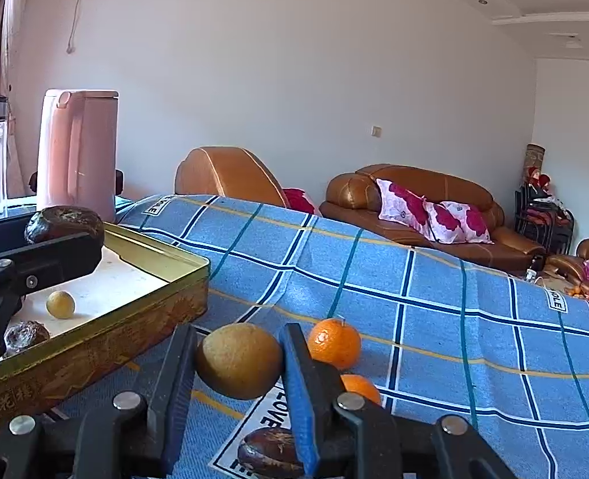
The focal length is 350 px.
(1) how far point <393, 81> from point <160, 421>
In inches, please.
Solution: 127.6 inches
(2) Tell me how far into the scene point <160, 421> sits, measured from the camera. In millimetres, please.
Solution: 68 millimetres
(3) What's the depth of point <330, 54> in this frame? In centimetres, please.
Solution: 256.1 centimetres
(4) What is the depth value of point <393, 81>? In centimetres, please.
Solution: 281.9 centimetres
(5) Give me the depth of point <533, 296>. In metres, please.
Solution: 0.387 metres
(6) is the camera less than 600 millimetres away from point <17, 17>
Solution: nope
